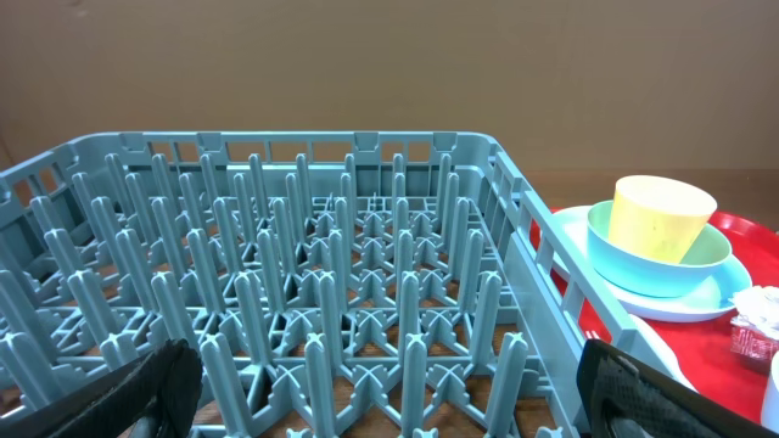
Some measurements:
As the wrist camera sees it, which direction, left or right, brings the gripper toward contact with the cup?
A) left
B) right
B
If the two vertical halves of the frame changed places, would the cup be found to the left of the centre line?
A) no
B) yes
B
